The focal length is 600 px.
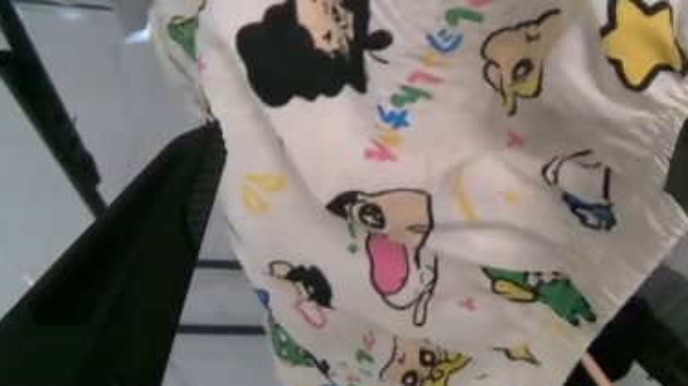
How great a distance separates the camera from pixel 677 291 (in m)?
1.068

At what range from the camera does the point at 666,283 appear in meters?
1.075

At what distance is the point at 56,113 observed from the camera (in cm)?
74.4

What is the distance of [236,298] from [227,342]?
0.091m

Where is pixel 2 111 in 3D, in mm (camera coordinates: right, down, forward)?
(-786, -193, 1445)

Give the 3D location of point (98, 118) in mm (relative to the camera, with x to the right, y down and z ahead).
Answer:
(-576, -179, 1463)

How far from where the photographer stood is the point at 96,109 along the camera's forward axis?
1.473 m

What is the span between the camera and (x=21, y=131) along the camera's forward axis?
1.426 m

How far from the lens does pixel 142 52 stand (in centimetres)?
155.5

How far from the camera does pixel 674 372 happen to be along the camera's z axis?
1.117 m

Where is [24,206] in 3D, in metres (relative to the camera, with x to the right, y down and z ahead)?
(-0.677, 0.027, 1.342)

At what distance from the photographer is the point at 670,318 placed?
112.6cm

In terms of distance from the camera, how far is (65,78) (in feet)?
4.939
